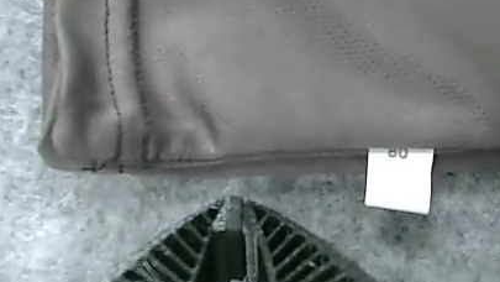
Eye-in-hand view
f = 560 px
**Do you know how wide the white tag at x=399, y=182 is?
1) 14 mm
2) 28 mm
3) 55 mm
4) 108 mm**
1

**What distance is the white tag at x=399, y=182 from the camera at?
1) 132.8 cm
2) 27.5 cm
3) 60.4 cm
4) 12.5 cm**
4

